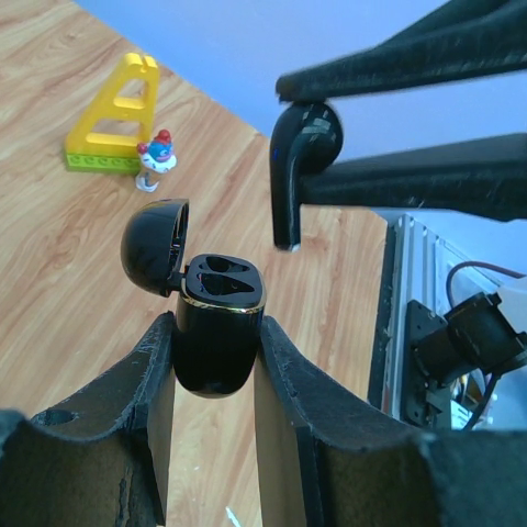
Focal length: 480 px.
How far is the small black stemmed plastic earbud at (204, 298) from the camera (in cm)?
12.3
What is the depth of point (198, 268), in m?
0.120
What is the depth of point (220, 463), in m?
0.413
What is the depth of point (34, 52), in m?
0.602
